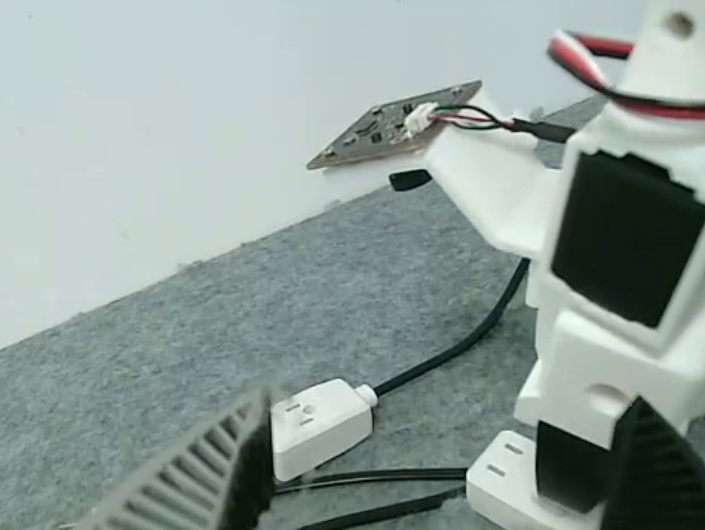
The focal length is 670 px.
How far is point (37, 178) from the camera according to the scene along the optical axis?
0.419m

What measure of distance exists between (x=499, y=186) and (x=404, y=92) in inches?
13.85

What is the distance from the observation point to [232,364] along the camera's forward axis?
1.242 ft

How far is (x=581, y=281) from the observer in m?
0.143

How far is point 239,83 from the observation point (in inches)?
17.79

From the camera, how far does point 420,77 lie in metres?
0.510

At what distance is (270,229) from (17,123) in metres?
0.180

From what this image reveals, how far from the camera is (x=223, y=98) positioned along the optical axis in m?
0.451

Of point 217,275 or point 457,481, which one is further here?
point 217,275

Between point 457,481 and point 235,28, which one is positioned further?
point 235,28

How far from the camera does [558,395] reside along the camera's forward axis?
16.3 cm

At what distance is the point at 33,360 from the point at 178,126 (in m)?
0.181

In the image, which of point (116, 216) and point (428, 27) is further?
point (428, 27)

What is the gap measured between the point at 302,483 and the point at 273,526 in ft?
0.071

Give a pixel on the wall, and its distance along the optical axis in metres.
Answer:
(94, 80), 0.413 metres

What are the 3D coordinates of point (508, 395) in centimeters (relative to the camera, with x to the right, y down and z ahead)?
(7.0, 5.9, 30.2)

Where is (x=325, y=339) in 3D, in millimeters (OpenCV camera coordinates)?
(-15, 42, 375)

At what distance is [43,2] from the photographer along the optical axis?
0.387 metres
